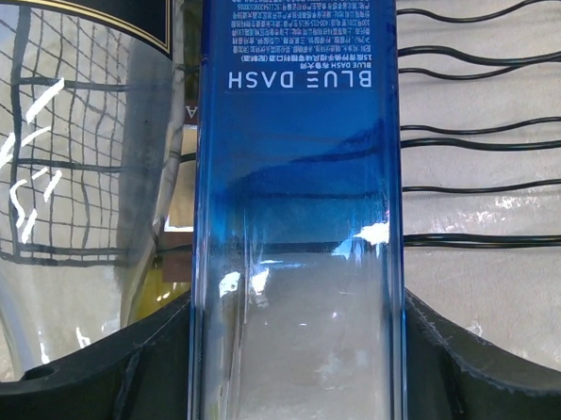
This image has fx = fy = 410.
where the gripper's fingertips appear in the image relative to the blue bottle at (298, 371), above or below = above
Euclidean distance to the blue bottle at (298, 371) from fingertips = 4.5cm
